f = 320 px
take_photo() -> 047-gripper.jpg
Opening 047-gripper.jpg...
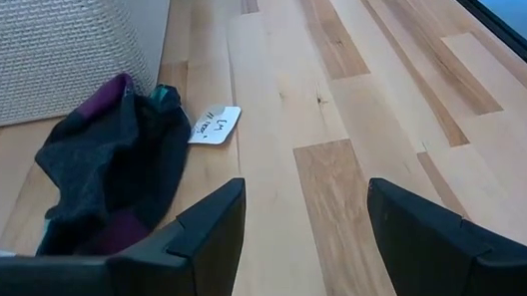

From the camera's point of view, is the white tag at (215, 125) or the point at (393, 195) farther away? white tag at (215, 125)
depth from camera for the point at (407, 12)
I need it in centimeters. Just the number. 36.3
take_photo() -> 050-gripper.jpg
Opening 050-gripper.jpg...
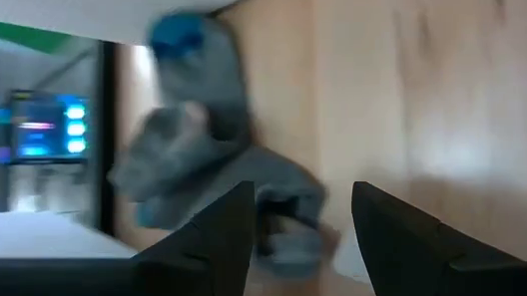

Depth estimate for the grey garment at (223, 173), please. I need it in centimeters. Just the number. 18.2
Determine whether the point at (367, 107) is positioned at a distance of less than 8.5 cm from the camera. No.
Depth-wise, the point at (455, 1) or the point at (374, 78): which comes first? point at (455, 1)
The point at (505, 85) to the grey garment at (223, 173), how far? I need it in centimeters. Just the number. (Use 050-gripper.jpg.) 13.5
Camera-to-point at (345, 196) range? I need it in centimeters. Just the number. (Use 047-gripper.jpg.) 22.4
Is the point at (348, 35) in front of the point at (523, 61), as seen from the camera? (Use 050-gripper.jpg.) No.
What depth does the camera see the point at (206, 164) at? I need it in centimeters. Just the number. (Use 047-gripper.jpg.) 25.7
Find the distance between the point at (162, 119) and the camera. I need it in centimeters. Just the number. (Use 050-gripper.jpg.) 19.3
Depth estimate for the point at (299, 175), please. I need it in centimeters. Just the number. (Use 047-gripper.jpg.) 23.9
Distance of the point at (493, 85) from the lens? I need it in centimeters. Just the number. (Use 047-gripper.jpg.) 27.3
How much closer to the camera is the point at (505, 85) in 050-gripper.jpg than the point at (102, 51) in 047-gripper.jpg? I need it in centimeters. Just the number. 14.9
